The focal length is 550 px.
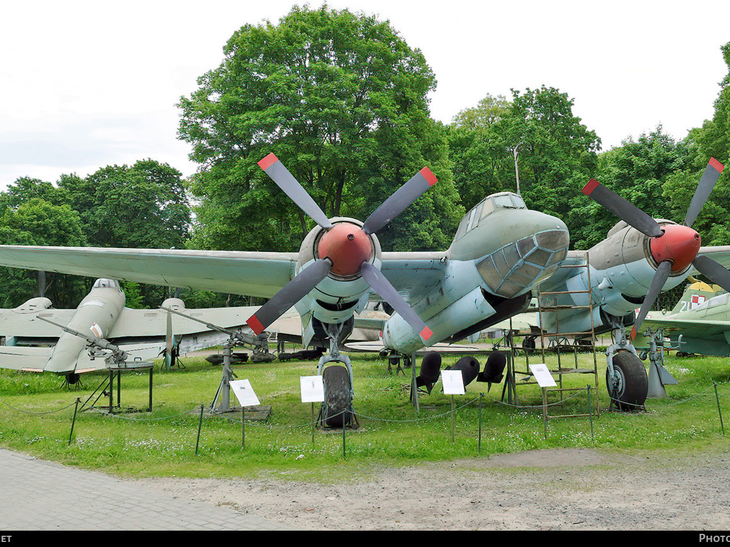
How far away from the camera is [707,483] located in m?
6.99

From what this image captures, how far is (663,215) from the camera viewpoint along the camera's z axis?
3704 cm

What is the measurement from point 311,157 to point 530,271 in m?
20.2

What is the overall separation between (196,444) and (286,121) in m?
21.7

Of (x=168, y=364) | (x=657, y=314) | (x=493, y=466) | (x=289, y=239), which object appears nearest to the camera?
(x=493, y=466)

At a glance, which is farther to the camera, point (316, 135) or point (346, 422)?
point (316, 135)

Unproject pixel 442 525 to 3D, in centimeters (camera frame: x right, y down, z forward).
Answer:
(82, 264, 575)

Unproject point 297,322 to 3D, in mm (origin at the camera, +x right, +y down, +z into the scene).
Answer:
(-3446, 2561, 28941)

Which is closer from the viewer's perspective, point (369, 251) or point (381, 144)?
point (369, 251)

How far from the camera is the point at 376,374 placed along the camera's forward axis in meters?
21.4

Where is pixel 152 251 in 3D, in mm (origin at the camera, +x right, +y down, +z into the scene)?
(-4123, -424, 11035)

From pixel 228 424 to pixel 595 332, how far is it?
8.50 meters

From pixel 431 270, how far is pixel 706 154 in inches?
1184

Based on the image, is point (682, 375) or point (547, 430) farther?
point (682, 375)

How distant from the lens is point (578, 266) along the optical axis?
12497 millimetres

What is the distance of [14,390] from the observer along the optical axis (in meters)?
17.6

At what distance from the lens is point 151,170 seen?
1865 inches

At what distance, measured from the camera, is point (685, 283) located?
35.0 m

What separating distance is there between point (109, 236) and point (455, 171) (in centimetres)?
2895

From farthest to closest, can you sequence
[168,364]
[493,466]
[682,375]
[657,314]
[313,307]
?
[657,314]
[682,375]
[168,364]
[313,307]
[493,466]

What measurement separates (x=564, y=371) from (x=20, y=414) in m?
12.4

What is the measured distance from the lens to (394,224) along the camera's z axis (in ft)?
102

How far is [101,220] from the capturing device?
4505cm
